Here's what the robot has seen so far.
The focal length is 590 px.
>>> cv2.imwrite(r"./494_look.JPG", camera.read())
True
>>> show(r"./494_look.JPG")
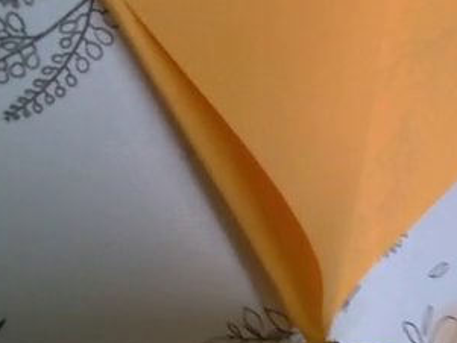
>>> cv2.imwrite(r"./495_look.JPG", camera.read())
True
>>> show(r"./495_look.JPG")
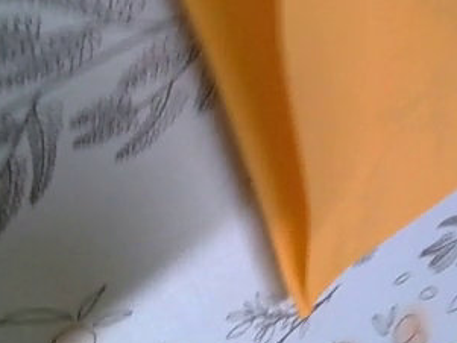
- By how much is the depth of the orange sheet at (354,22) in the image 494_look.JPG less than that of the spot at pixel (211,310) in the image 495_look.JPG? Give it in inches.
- 1.3 inches
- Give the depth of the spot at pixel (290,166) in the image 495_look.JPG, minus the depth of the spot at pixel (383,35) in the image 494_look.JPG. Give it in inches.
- 1.2 inches
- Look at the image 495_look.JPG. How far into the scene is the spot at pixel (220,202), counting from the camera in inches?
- About 4.9 inches
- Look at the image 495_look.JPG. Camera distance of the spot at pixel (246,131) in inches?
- About 4.9 inches
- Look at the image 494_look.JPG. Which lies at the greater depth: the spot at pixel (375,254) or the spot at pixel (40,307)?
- The spot at pixel (375,254)
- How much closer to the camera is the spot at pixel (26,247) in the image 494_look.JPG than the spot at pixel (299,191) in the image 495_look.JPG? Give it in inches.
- 2.2 inches
